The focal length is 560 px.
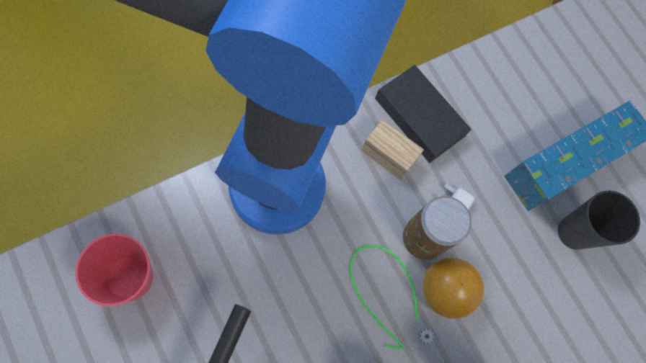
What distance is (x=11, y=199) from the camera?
1432 mm

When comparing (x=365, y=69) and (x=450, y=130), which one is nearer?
(x=365, y=69)

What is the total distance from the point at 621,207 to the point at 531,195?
4.69 inches

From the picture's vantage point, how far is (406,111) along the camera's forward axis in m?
0.855

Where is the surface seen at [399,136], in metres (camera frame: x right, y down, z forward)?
(0.113, -0.066, 0.826)

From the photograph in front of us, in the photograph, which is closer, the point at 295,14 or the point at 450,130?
the point at 295,14

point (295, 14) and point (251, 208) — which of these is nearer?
point (295, 14)

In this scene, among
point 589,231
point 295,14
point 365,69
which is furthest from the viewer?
point 589,231

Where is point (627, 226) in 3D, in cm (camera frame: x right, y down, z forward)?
(42.2, 6.2, 77.4)

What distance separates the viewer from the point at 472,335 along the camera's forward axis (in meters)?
0.798

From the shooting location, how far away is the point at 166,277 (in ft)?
2.587

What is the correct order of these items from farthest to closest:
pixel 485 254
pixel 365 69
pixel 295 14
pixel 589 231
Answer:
pixel 485 254 → pixel 589 231 → pixel 365 69 → pixel 295 14

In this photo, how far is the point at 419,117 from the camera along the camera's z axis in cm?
85.4

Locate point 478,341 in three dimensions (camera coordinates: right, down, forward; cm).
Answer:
(22.1, 22.8, 79.6)

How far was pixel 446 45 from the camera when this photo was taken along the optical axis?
166.2 centimetres

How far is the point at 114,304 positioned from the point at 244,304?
17.6 cm

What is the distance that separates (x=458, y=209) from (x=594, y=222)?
26.3 centimetres

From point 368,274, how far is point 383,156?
0.573ft

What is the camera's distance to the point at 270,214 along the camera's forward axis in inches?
31.13

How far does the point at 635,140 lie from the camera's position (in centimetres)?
82.9

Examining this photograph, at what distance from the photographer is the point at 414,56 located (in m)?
1.643

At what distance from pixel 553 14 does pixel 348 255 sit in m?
0.558

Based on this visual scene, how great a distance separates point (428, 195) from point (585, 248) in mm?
237
